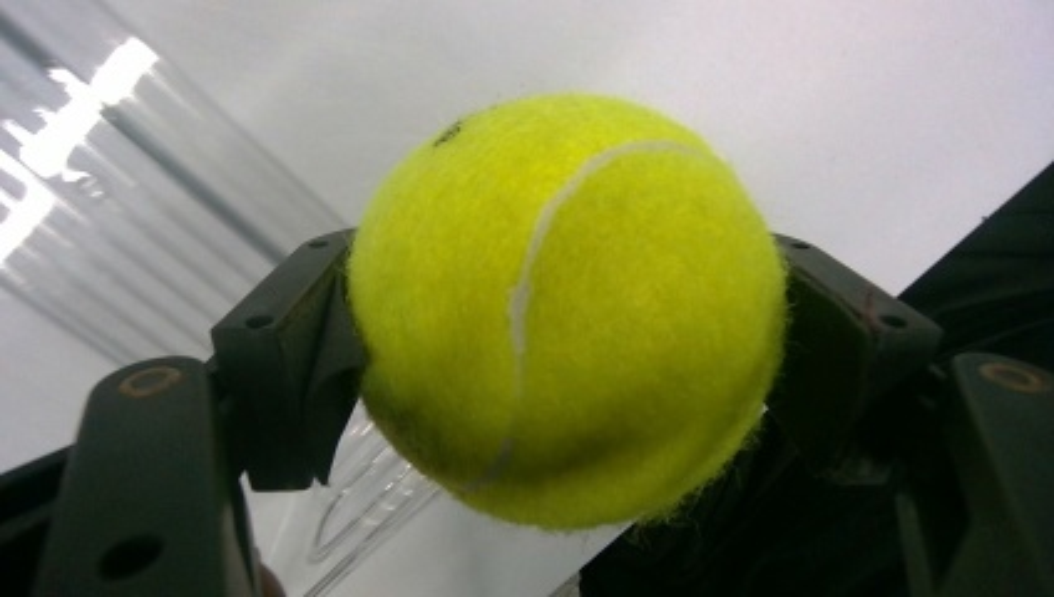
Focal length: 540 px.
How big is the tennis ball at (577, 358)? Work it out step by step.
Real size ≈ 6.5 cm
Endpoints: (539, 99), (601, 522)
Apparent size = sqrt((601 - 539)^2 + (522 - 99)^2) = 428 px
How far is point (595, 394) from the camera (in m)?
0.073
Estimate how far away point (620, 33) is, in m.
0.187
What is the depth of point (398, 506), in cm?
22.5
